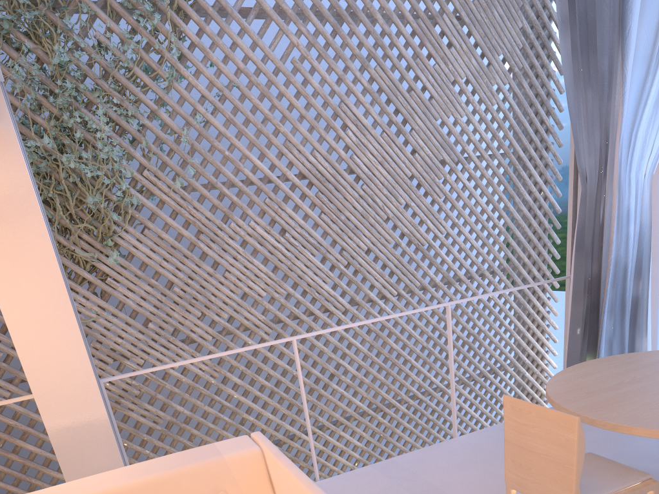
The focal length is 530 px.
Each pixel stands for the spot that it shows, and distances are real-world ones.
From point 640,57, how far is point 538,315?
9.68 feet

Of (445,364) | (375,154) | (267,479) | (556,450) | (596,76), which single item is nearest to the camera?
(556,450)

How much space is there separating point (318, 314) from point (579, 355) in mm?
1788

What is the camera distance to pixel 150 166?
301 centimetres

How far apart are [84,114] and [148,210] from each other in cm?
146

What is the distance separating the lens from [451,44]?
4.02m

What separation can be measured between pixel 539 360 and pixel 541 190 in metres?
1.30

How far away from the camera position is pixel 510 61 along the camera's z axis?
4.25 m

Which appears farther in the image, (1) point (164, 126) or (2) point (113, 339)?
(1) point (164, 126)

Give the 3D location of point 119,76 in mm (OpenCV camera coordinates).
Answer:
(-986, -737, 2981)

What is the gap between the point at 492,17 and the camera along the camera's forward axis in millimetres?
4156

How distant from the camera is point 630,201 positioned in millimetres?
1934

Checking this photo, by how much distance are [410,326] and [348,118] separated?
2175 mm

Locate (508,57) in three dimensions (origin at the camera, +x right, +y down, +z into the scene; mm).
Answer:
(1180, -1152, 4233)

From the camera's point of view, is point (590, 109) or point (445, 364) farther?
point (445, 364)

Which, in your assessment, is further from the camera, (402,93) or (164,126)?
(402,93)

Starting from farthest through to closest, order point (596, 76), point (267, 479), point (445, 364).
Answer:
point (445, 364) → point (596, 76) → point (267, 479)

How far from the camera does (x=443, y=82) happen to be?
3.96 m

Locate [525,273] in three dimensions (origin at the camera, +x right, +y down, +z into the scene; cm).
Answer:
(152, 20, 434)

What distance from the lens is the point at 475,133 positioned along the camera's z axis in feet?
13.7

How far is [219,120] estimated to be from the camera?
179 inches

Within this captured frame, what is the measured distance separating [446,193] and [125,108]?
203 centimetres

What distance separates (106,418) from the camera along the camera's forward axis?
4.34 feet
